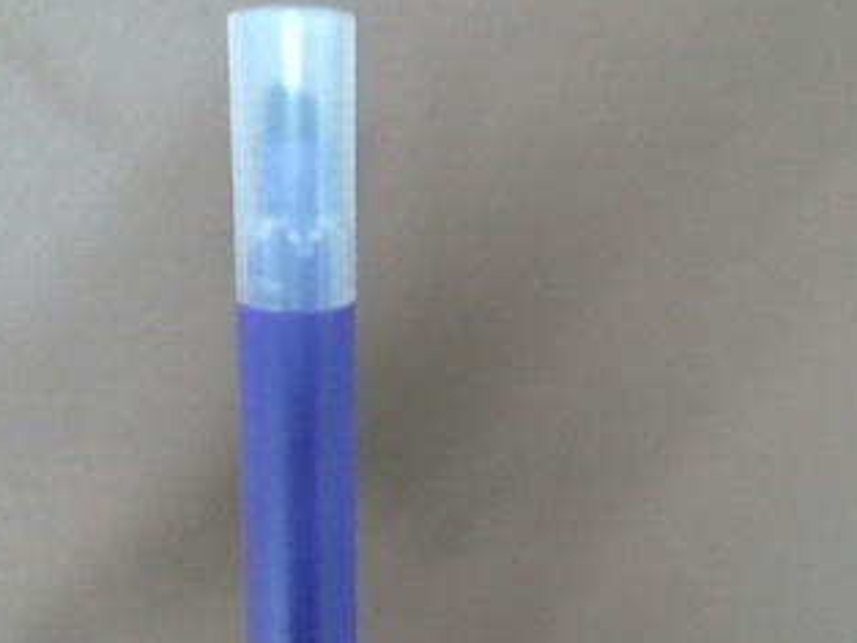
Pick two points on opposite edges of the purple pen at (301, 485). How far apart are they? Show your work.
Real size ~ 1.5 cm
Edge pixels: (242, 485), (354, 485)
Size in pixels = 354 - 242 = 112 px
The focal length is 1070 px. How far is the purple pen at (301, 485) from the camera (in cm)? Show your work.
Distance from the camera = focal length * real size / size in pixels = 1070 * 1.5 / 112 = 14.3 cm
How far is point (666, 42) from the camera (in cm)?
27.1
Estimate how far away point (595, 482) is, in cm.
29.8
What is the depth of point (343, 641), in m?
0.148
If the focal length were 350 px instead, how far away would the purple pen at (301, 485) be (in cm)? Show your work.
Distance from the camera = focal length * real size / size in pixels = 350 * 1.5 / 112 = 4.7 cm
